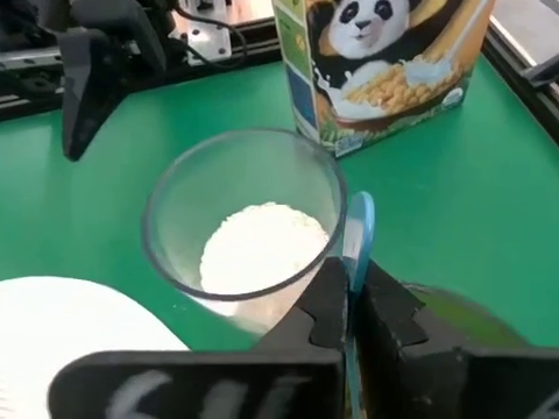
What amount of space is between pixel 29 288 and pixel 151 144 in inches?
6.91

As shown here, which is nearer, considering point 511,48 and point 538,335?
point 538,335

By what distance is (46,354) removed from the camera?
300mm

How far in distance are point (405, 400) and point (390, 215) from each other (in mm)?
272

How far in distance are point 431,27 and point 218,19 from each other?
0.31m

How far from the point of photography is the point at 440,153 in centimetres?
34.6

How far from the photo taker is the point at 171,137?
41.5cm

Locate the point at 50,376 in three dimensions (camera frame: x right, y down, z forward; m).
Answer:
(-0.169, 0.124, 0.289)

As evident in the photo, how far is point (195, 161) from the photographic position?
0.18 meters

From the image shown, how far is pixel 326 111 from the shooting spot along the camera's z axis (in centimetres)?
30.4

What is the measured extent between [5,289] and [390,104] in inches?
14.61

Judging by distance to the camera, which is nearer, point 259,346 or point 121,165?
point 259,346

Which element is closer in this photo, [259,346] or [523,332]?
[259,346]

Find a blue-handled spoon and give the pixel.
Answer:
[362, 233]

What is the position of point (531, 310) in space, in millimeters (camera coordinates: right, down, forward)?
(180, 72, 254)

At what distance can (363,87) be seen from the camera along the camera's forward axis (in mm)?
296

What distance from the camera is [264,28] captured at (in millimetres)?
468

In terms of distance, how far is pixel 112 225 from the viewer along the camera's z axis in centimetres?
36.3
